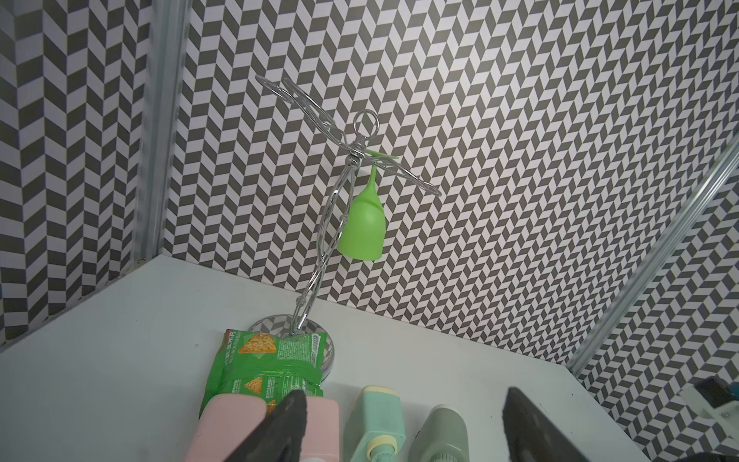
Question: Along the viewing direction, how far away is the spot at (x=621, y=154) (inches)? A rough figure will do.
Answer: Roughly 23 in.

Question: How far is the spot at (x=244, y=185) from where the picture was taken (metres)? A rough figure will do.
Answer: Roughly 0.50 m.

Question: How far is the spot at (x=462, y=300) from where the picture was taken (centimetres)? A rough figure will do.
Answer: Roughly 69 cm.

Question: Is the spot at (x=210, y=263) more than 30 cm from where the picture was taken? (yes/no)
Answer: Yes.

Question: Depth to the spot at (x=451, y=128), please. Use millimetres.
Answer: Roughly 504 mm.

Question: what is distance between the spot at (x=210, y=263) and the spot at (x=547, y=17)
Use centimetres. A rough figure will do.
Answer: Roughly 78 cm.

